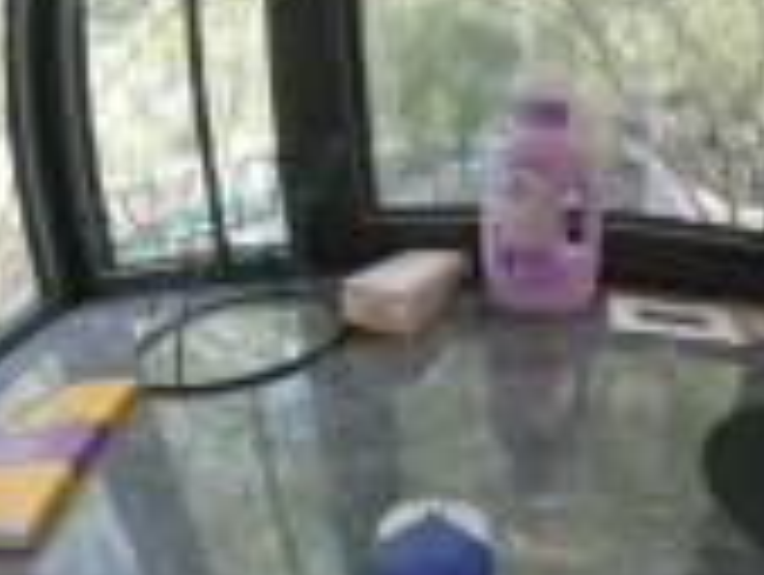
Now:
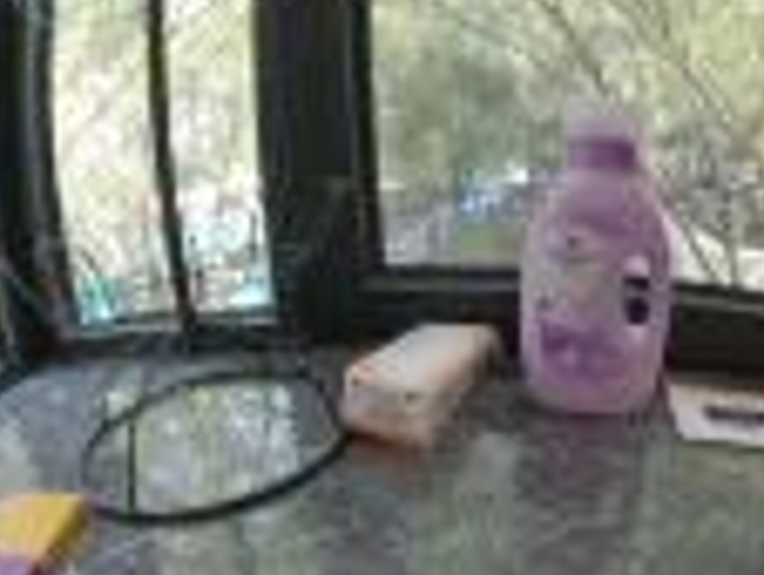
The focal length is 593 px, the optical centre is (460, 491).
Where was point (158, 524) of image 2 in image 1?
[198, 395]
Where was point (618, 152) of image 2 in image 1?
[553, 111]
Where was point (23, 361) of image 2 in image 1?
[64, 301]
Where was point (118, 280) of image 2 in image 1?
[150, 227]
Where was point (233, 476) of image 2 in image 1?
[256, 362]
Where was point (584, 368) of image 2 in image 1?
[532, 277]
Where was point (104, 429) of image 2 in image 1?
[148, 340]
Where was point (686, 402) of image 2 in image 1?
[621, 306]
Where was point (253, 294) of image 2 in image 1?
[269, 233]
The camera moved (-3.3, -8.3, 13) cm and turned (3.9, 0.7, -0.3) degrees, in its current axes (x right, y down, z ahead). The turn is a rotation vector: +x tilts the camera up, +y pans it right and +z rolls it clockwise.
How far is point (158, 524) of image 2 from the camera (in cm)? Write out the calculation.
Same point in image 1: (198, 395)
Lens distortion: too large to triangulate
Depth ≈ 39.1 cm
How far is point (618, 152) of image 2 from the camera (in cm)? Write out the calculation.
Same point in image 1: (553, 111)
Lens distortion: too large to triangulate
Depth ≈ 39.2 cm
